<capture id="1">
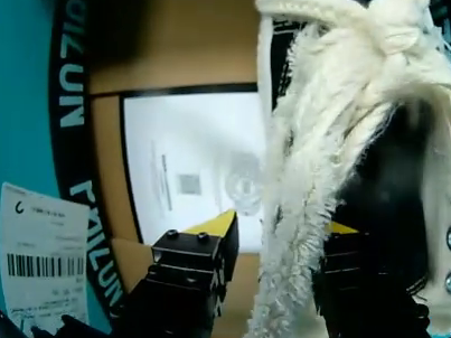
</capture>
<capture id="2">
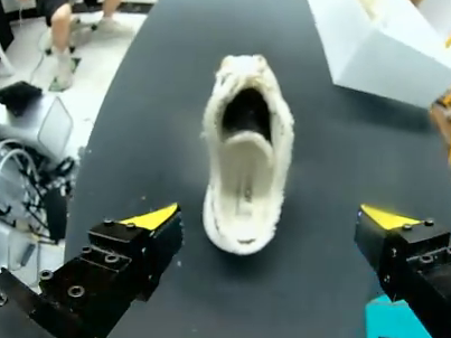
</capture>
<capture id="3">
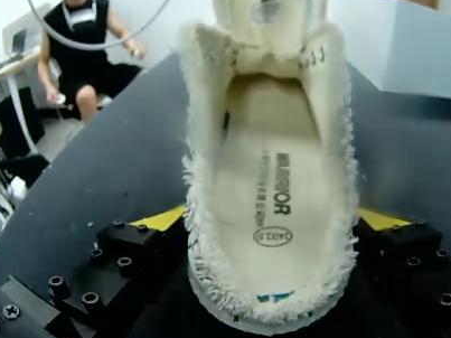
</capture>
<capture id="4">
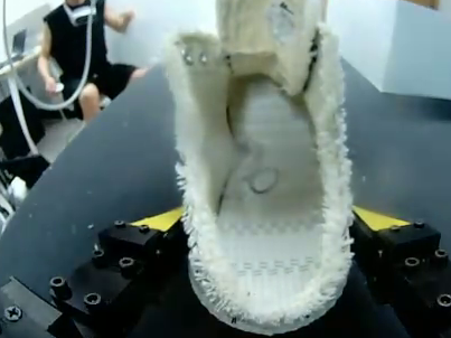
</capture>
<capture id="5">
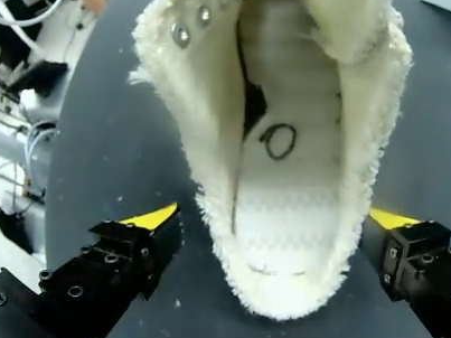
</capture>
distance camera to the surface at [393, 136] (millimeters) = 143
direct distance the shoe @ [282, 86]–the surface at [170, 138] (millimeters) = 87
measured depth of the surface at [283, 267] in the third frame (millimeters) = 89
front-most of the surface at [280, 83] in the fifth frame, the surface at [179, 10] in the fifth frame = surface at [179, 10] in the fifth frame
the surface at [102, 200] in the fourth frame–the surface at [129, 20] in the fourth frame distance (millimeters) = 1696
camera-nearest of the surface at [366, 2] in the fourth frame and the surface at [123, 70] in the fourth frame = surface at [366, 2] in the fourth frame
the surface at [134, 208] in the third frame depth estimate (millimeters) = 152
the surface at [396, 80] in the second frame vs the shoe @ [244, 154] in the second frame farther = surface at [396, 80] in the second frame
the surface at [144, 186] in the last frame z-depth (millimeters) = 166
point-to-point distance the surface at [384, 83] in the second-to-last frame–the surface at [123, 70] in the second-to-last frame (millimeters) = 1357
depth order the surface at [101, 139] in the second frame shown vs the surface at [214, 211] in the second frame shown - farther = surface at [101, 139] in the second frame shown
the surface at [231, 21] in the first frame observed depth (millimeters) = 122
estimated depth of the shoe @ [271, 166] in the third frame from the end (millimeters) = 116
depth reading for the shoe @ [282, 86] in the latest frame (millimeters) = 153
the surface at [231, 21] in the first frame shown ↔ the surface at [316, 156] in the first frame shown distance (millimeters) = 105
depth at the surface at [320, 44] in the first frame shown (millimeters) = 60
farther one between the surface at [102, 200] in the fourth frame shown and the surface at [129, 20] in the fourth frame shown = surface at [129, 20] in the fourth frame shown
